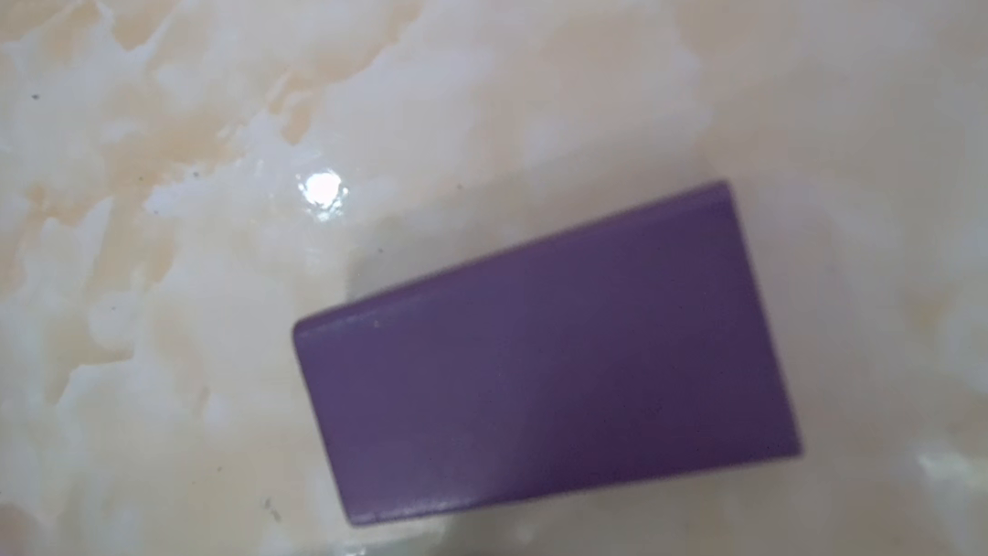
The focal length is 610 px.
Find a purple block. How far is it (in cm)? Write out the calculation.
Position in the image: (548, 358)
Opposite edges: (323, 442), (765, 316)
Apparent span = sqrt((765 - 323)**2 + (442 - 316)**2) = 460 px
Physical span ~ 6.0 cm
Depth = focal length * physical span / apparent span = 610 * 6.0 / 460 = 8.0 cm
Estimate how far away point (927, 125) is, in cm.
7.0
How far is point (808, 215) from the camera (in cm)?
7.6
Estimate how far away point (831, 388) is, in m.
0.077
